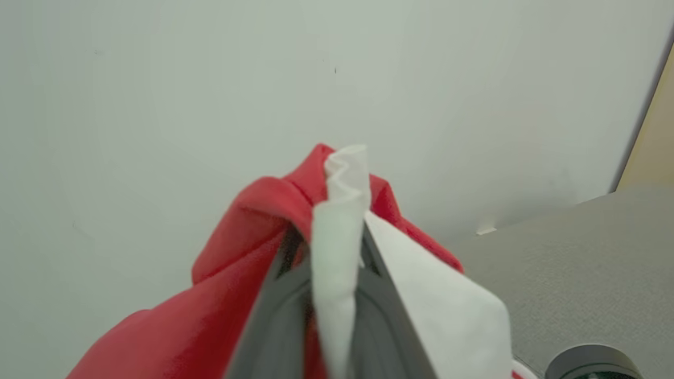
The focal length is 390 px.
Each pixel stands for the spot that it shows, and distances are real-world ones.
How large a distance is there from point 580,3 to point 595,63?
23.0cm

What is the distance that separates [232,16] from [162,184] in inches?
10.46

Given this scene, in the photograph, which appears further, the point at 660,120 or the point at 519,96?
the point at 660,120

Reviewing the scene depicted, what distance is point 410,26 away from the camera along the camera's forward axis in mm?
732

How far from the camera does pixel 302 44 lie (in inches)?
24.46

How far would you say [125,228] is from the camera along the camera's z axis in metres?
0.56

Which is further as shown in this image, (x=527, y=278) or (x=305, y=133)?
(x=305, y=133)

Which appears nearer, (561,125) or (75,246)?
(75,246)

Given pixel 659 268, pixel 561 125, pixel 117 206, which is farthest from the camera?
pixel 561 125

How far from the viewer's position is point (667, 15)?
51.77 inches

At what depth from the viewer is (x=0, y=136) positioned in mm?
437

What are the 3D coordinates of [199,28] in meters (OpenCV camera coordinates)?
(-0.189, -0.222, 0.525)

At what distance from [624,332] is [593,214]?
375 millimetres

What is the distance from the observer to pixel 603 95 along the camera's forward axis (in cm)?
125.9

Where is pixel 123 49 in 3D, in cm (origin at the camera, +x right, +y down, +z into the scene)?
(-27.3, -18.0, 48.2)

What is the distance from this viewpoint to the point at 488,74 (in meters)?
0.91

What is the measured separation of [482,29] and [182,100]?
2.104ft

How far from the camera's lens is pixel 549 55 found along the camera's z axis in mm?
1007

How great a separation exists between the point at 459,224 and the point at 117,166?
83.4 centimetres

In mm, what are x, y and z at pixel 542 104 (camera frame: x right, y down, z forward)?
(554, -230, 1072)

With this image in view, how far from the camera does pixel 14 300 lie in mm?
508

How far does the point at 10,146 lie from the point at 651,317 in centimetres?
84.7

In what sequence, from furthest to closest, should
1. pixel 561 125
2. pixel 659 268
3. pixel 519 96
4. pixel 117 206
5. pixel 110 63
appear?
pixel 561 125 → pixel 519 96 → pixel 659 268 → pixel 117 206 → pixel 110 63
